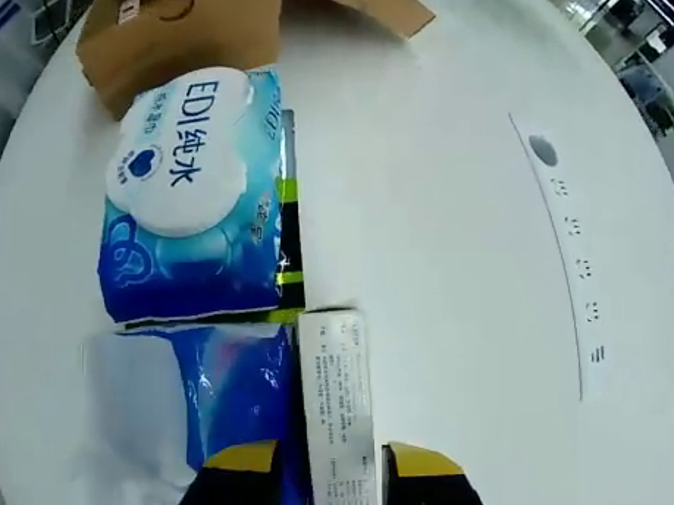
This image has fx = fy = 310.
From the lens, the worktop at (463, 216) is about 0.217 m away.
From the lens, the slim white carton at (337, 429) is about 0.104 m away.
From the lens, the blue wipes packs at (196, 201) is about 0.119 m away.
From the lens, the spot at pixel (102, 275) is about 0.118 m away.
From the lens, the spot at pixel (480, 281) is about 0.203 m away.
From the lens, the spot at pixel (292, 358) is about 0.124 m away.
